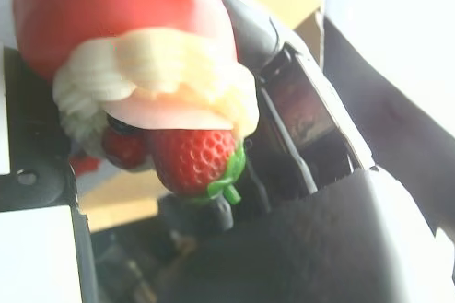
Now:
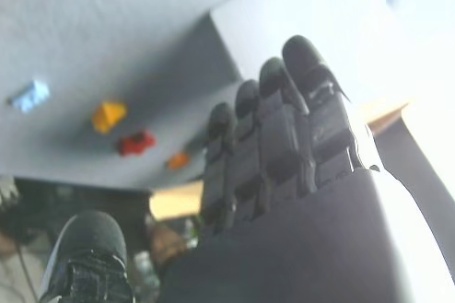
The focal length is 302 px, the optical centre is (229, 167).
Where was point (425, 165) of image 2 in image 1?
[402, 98]
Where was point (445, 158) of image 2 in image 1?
[421, 85]
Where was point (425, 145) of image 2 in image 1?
[395, 76]
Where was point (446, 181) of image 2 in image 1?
[429, 110]
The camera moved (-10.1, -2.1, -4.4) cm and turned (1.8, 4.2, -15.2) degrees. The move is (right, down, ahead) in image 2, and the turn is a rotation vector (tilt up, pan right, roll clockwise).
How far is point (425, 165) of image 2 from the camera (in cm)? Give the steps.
Same point in image 1: (402, 98)
Lens distortion: small
With the camera's turn undone = (402, 98) rotated by (-1.8, -4.2, 15.2) degrees = (383, 153)
Shift in x = 383 - 425 = -42 px
Pixels from centre = 383 - 229 = 154 px
Depth = (focal length * move right - pixels from centre * move ahead) / shift = (302 * (-10.1) - 154 * (-4.4)) / (-42) = (-3050.2 - (-677.6)) / (-42) = -2372.6 / (-42) = 56.5 cm
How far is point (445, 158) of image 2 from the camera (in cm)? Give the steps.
Same point in image 1: (421, 85)
Lens distortion: small
With the camera's turn undone = (421, 85) rotated by (-1.8, -4.2, 15.2) degrees = (403, 146)
Shift in x = 403 - 445 = -42 px
Pixels from centre = 403 - 229 = 174 px
Depth = (focal length * move right - pixels from centre * move ahead) / shift = (302 * (-10.1) - 174 * (-4.4)) / (-42) = (-3050.2 - (-765.6)) / (-42) = -2284.6 / (-42) = 54.4 cm
